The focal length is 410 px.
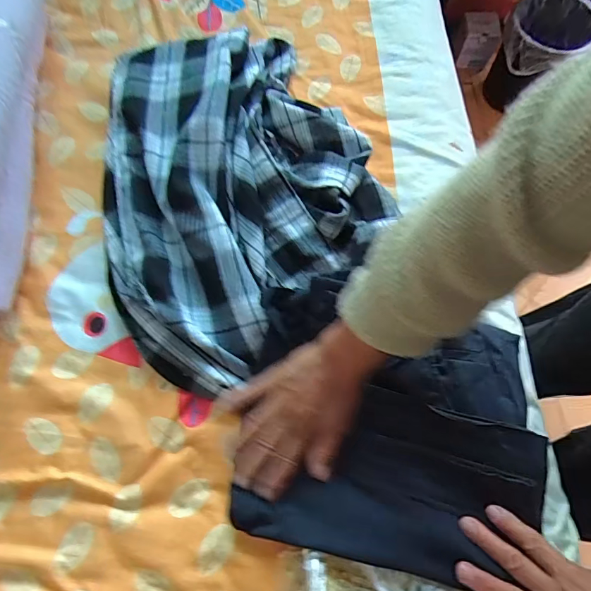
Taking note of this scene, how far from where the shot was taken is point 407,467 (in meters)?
0.416

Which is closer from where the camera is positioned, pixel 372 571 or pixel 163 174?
pixel 372 571

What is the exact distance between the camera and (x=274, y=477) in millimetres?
415

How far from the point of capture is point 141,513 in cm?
43.1

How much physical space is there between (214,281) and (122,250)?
5.09 inches

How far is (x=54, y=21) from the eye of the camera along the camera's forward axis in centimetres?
69.1

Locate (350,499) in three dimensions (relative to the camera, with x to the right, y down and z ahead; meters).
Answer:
(0.055, 0.203, 0.408)

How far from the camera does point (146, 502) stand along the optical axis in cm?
43.2

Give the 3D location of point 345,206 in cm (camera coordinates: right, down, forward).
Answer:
(5.9, -10.6, 48.9)

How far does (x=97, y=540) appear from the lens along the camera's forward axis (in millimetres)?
420

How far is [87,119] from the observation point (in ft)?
1.991

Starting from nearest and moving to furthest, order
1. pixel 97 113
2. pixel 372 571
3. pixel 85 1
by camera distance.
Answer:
pixel 372 571
pixel 97 113
pixel 85 1

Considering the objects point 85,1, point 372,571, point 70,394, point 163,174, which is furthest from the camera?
point 85,1

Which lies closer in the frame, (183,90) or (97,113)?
(183,90)

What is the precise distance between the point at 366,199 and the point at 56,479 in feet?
1.546

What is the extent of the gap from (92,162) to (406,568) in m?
0.610

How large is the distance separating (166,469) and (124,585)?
0.367ft

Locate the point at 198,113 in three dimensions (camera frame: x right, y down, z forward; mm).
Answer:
(-118, -221, 499)

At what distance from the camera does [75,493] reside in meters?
0.434

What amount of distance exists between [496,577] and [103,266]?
534 mm

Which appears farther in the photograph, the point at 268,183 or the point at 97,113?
the point at 97,113

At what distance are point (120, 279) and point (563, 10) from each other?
1.371 meters

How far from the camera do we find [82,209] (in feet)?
1.809
